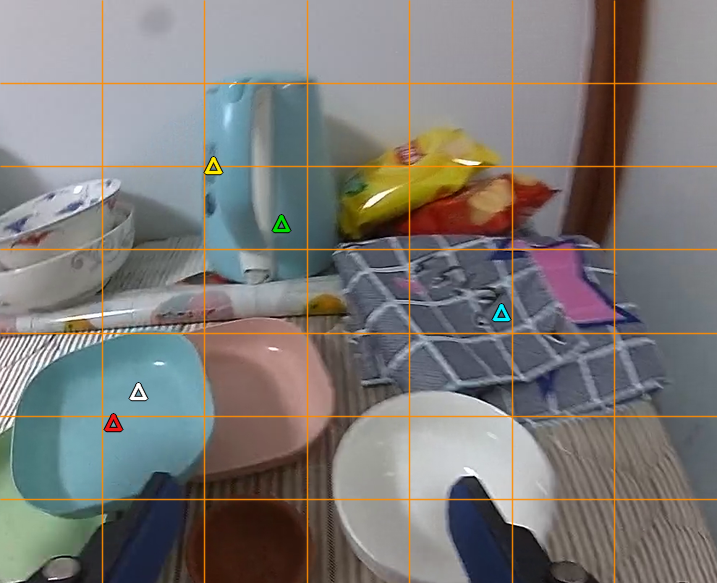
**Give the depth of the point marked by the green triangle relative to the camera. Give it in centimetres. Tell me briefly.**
Depth: 40.6 cm.

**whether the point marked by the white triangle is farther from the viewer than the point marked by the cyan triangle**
No

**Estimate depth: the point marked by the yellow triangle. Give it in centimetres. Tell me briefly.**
The camera is 39.0 cm from the point marked by the yellow triangle.

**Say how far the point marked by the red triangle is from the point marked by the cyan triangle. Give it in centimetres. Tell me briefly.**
Close to 31.2 cm.

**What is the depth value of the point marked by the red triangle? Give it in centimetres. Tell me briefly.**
Approximately 26.1 cm.

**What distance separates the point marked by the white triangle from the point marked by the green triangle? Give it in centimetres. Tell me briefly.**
Roughly 19.9 cm in a straight line.

